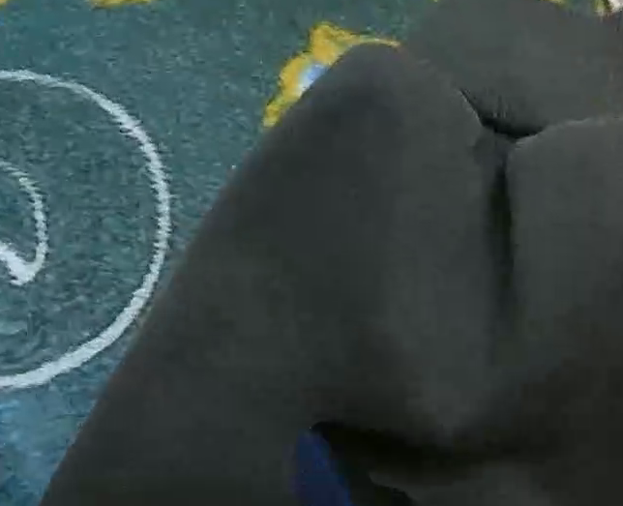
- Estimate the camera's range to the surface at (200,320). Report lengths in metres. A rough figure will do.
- 0.11 m
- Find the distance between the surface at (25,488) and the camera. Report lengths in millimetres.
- 111 mm
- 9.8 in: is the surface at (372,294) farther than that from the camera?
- no
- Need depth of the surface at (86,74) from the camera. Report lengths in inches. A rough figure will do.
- 5 in
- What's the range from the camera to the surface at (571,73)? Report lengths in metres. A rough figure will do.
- 0.14 m
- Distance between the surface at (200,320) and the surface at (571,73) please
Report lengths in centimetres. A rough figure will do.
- 11 cm
